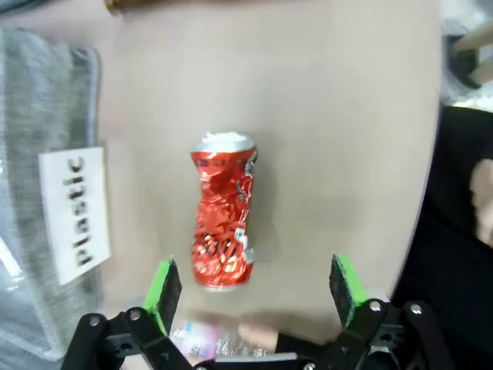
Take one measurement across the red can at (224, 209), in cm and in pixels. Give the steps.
Physical span ~ 12.3 cm
Edge pixels: (224, 132), (224, 288)
Span in the image = 288 - 132 = 156 px
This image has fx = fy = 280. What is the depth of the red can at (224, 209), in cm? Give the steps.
Depth = focal length * physical span / span in the image = 280 * 12.3 / 156 = 22.1 cm
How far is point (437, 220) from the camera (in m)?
0.258
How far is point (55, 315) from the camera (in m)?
0.177
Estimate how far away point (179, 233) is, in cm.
25.8
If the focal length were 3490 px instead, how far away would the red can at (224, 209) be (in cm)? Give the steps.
Depth = focal length * physical span / span in the image = 3490 * 12.3 / 156 = 275.2 cm
